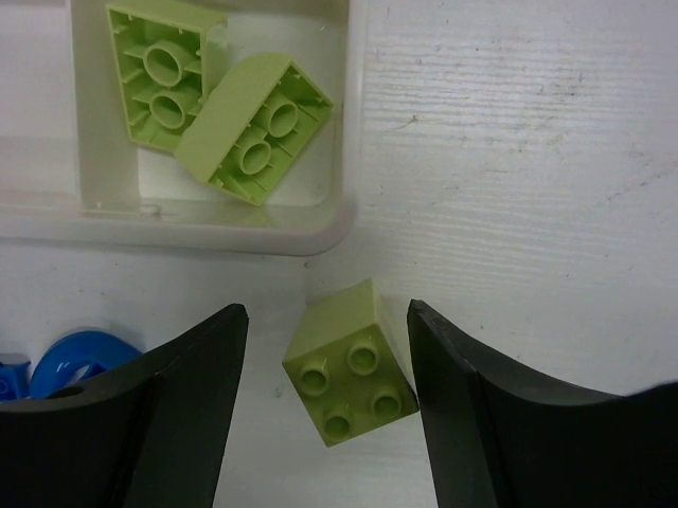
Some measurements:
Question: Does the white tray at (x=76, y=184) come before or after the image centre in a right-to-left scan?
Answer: After

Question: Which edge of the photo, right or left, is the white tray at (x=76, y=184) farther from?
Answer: Right

